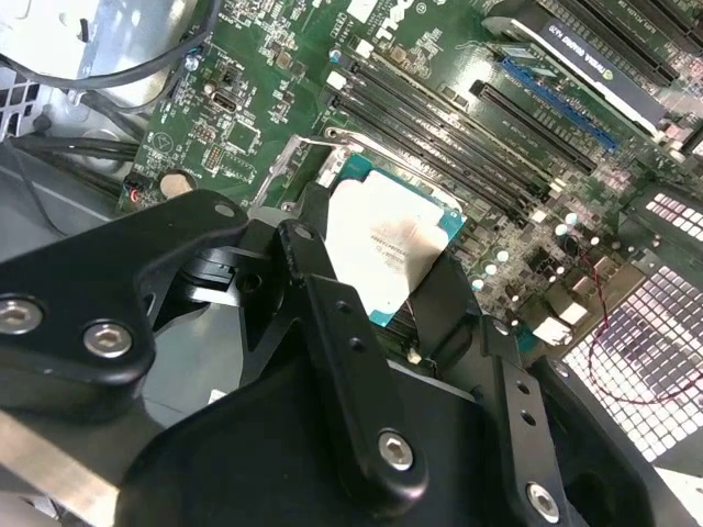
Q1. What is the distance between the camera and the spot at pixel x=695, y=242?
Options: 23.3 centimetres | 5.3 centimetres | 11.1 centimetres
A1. 23.3 centimetres

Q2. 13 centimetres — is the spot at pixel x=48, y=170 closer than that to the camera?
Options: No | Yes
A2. No

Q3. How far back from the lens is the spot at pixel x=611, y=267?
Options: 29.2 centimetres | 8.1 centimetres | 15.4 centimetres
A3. 29.2 centimetres

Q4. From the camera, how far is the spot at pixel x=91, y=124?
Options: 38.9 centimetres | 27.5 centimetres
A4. 27.5 centimetres

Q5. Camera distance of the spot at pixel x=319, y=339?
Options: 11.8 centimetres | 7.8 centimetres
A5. 7.8 centimetres

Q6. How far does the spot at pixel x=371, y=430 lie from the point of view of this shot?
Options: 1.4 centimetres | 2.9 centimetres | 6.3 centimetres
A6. 6.3 centimetres

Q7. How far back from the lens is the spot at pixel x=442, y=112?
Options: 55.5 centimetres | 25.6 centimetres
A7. 25.6 centimetres

